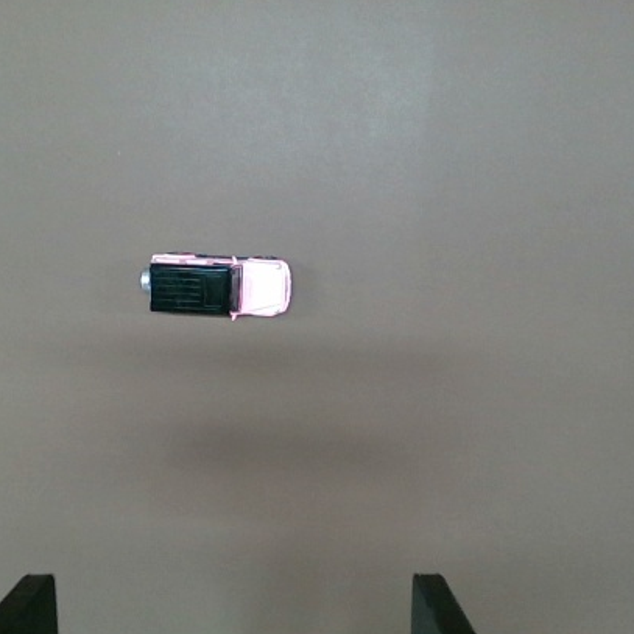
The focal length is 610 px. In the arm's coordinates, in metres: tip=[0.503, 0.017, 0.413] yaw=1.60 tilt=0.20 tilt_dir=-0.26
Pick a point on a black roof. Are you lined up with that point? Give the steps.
Black roof: at (181, 288)
Spot straight below the gripper: (287, 305)
Offset right in the image: about -0.090 m
Offset up in the image: about 0.022 m
Image right, in the arm's axes = (cos(yaw), sin(yaw)) = (cos(1.60), sin(1.60)) = (-0.029, 1.000)
Image up, in the arm's axes = (-sin(yaw), cos(yaw)) = (-1.000, -0.029)
Move = offset right * image right + offset up * image up = -0.090 * (-0.029, 1.000) + 0.022 * (-1.000, -0.029) = (-0.019, -0.091) m
Target = tip + move = (0.503, 0.017) + (-0.019, -0.091) = (0.484, -0.074) m
Length of the move = sqrt((-0.019)^2 + (-0.091)^2) = 0.093 m
Lined up (within 0.02 m)? 0.093 >= 0.02, so no
